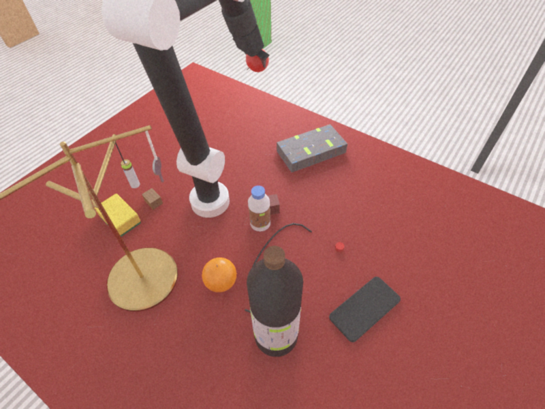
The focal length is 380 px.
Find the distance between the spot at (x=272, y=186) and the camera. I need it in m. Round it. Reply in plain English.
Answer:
Around 1.02 metres.
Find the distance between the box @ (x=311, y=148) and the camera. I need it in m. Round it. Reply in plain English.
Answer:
Around 1.06 metres.
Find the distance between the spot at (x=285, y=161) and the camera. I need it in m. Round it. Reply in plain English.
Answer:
Around 1.06 metres.
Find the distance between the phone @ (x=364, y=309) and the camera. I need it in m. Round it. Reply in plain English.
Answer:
Around 0.80 metres.
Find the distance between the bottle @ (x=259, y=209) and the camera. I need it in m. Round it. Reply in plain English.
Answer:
Around 0.87 metres.
